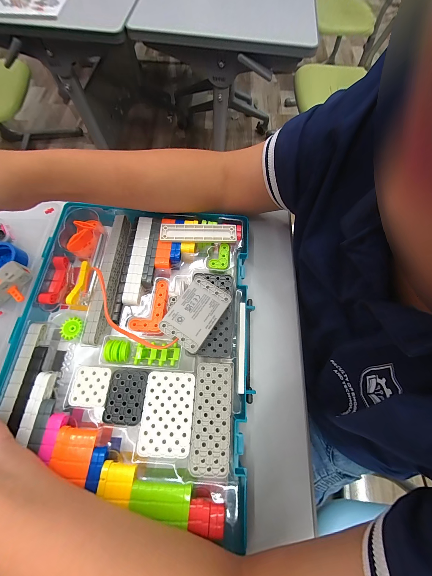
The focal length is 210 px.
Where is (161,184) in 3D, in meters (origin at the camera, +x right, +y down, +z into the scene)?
(-0.064, -0.123, 0.252)

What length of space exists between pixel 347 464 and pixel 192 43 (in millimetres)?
960

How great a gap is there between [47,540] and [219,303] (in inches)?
8.43

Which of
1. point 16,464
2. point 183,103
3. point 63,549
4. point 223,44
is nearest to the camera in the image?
point 63,549

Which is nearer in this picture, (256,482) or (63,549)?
(63,549)

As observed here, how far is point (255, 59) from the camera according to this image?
1.747ft

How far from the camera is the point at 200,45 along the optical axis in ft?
1.69

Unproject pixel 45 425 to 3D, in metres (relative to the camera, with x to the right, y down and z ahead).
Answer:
(-0.166, 0.133, 0.208)

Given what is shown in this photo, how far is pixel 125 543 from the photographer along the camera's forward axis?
14.9cm

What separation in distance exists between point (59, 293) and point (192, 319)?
177 mm

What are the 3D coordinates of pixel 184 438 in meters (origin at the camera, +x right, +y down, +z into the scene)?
(-0.031, 0.149, 0.212)

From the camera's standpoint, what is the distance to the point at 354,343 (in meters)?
0.20

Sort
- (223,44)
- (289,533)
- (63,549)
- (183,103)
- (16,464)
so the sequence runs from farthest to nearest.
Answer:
(183,103) > (223,44) > (289,533) > (16,464) > (63,549)

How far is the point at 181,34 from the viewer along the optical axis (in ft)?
1.65

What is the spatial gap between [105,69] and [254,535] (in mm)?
1461

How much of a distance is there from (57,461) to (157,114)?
5.052 ft

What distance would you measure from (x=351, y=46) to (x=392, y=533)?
2.05m

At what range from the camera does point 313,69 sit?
0.82 metres

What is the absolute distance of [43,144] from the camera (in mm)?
1205

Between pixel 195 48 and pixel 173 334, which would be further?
pixel 195 48

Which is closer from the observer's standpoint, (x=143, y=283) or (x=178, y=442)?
(x=178, y=442)

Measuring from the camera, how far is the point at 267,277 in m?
0.32

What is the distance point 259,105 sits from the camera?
3.971 feet
